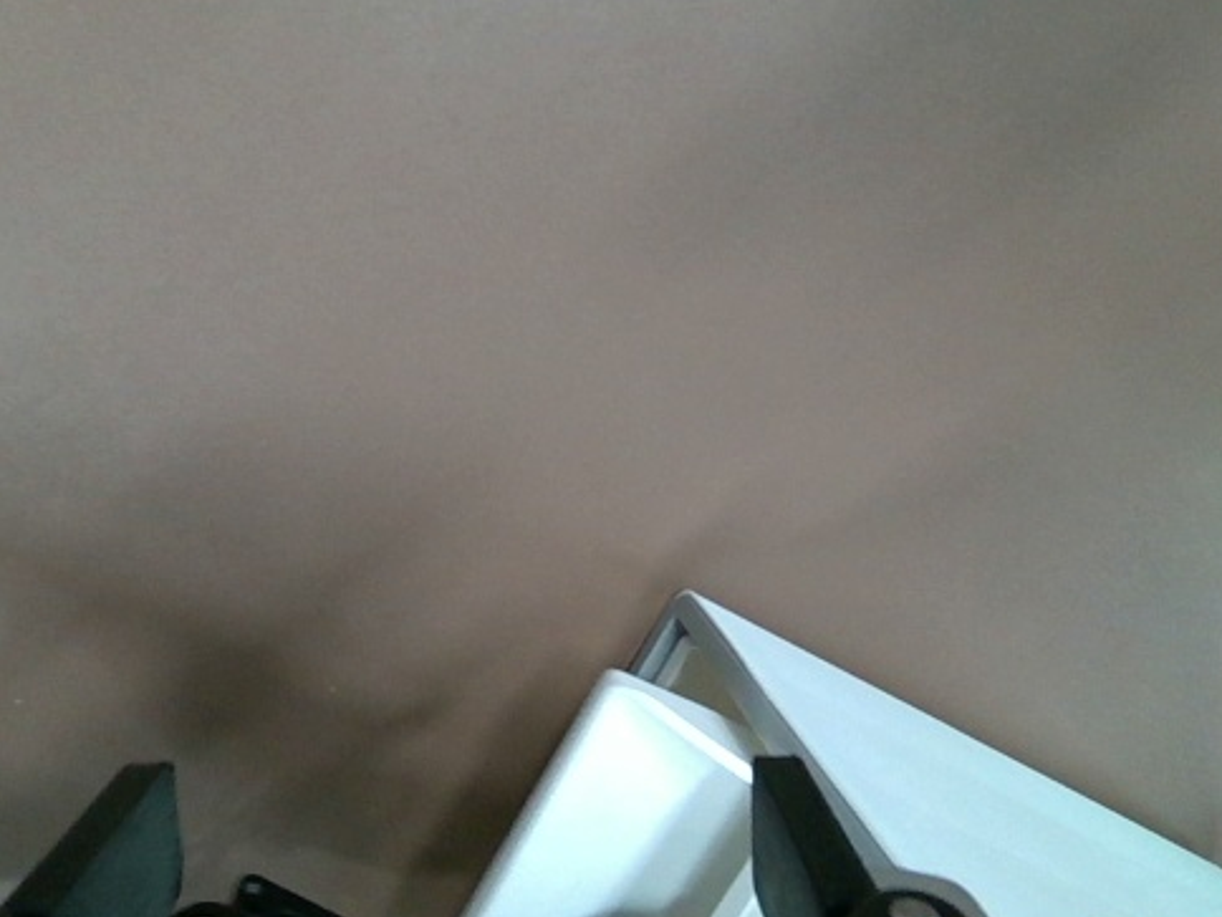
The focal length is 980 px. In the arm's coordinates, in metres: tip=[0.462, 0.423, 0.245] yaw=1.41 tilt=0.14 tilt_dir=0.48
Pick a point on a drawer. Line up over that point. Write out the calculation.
Drawer: at (599, 819)
Where the gripper would land: (444, 429)
Gap right in the image ~ 0.053 m
Gap up in the image ~ -0.134 m
Image right, in the arm's axes = (cos(yaw), sin(yaw)) = (cos(1.41), sin(1.41)) = (0.160, 0.987)
Image up, in the arm's axes = (-sin(yaw), cos(yaw)) = (-0.987, 0.160)
Move = gap right * image right + gap up * image up = 0.053 * (0.160, 0.987) + (-0.134) * (-0.987, 0.160) = (0.141, 0.031) m
Target = tip + move = (0.462, 0.423) + (0.141, 0.031) = (0.603, 0.454) m
Length of the move = sqrt(0.141**2 + 0.031**2) = 0.144 m
Lined up before moving (within 0.02 m)? 0.144 >= 0.02, so no
